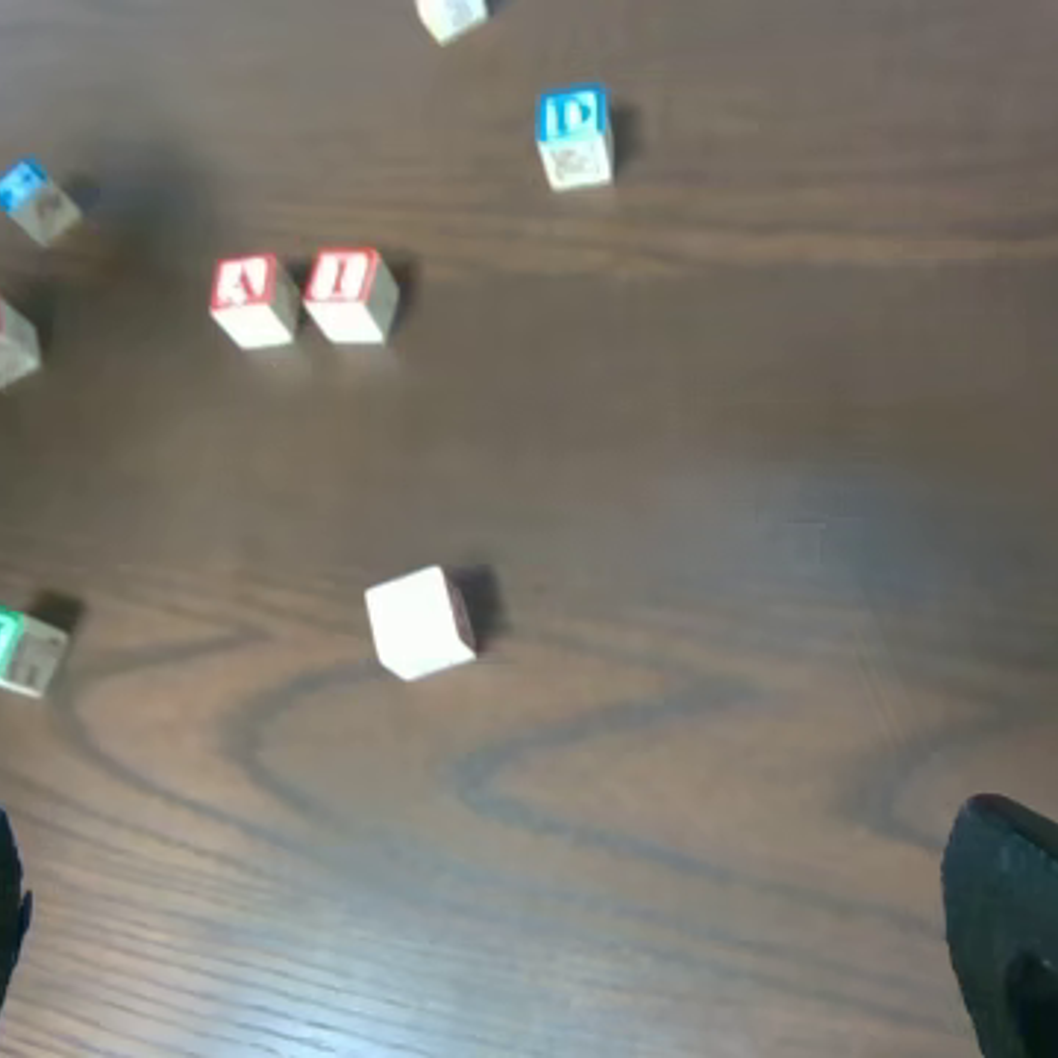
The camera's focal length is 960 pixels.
### between the block at (412, 603) and the red-faced cube at (257, 295) which is further from camera
Answer in JSON.
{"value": "red-faced cube"}

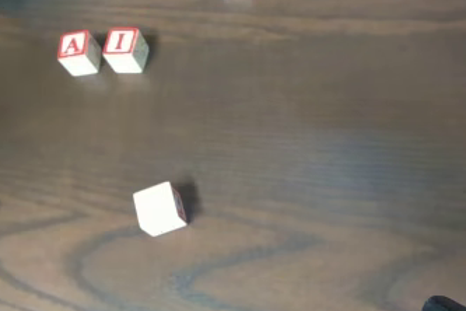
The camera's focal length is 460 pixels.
### between the red-faced cube at (128, 49) and the block at (161, 219) which is further from camera
Answer in JSON.
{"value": "red-faced cube"}

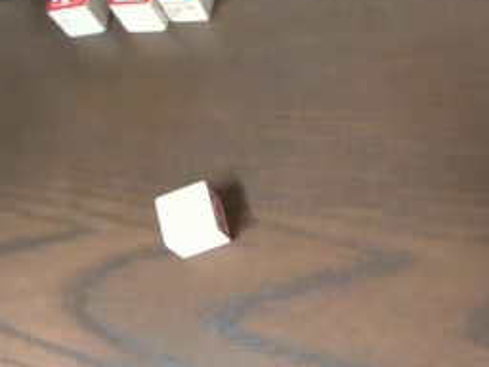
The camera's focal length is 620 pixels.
### between the red-faced cube at (138, 10) and the block at (193, 226) which is further from camera
Answer in JSON.
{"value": "red-faced cube"}

